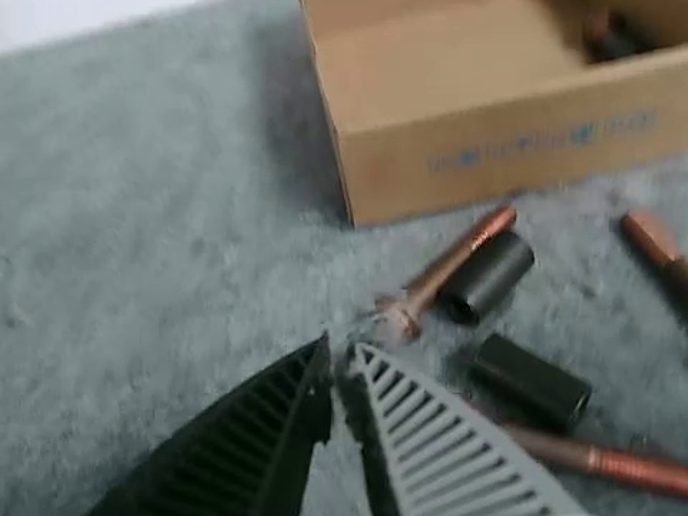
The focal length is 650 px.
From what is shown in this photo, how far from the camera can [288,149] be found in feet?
0.988

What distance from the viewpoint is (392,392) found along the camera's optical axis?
11.2 cm

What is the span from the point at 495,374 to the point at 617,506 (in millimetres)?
49

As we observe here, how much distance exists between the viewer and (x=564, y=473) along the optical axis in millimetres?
190

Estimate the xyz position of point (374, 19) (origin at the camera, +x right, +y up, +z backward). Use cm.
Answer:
(1.7, 13.0, -35.1)

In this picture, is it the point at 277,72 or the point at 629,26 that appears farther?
the point at 277,72

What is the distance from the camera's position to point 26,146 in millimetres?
334

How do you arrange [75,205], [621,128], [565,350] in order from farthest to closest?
[75,205]
[621,128]
[565,350]

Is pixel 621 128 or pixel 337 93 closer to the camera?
pixel 621 128

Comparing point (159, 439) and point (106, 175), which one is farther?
point (106, 175)

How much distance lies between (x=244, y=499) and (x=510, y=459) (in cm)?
3.8

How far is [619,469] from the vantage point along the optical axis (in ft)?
0.592

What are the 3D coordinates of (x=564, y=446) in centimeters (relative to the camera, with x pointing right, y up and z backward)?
(6.3, -5.4, -18.5)

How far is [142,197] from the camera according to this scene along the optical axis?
29.5 cm

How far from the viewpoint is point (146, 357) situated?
0.783 feet

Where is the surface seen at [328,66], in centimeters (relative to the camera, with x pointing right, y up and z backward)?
(-0.8, 9.9, -33.5)

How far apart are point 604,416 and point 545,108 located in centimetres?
10.7

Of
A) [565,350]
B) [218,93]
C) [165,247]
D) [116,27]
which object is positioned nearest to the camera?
[565,350]

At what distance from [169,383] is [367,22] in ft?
0.734

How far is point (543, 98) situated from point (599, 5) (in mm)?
134

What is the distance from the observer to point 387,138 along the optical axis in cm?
22.7

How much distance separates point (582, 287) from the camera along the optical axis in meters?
0.229

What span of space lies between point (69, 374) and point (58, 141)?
0.477ft
